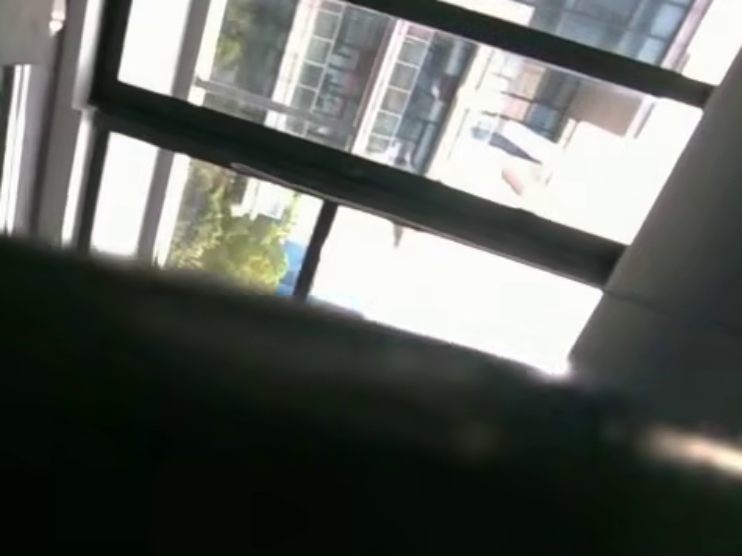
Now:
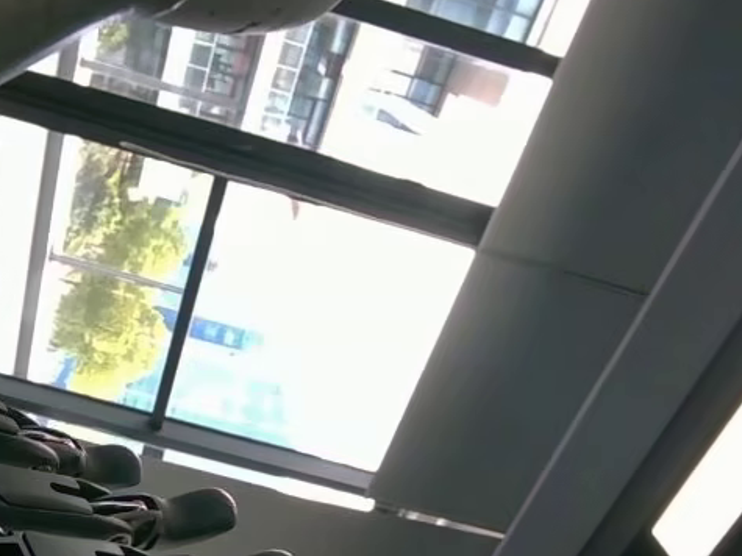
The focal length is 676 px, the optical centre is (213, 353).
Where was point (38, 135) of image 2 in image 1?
[149, 153]
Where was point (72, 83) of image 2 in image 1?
[185, 102]
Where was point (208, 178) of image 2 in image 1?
[316, 201]
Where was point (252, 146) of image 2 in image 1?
[361, 170]
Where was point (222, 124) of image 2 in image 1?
[328, 145]
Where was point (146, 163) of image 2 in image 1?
[250, 181]
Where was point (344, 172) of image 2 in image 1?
[455, 200]
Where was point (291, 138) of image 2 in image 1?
[398, 161]
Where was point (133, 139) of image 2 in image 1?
[242, 160]
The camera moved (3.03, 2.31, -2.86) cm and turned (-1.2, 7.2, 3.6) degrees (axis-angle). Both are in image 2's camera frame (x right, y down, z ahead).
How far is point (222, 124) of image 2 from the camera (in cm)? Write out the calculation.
Match in image 1: (328, 145)
Lens distortion: small
Corrected for the turn = (328, 145) rotated by (1.2, -7.2, -3.6) degrees = (229, 128)
Disparity in x = 229 − 222 = 7 px, too small to triangulate
Depth ≈ 207.5 cm
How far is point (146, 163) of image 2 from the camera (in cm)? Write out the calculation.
Match in image 1: (250, 181)
Lens distortion: small
Corrected for the turn = (250, 181) rotated by (1.2, -7.2, -3.6) degrees = (154, 166)
Disparity in x = 154 − 146 = 8 px, too small to triangulate
Depth ≈ 215.5 cm
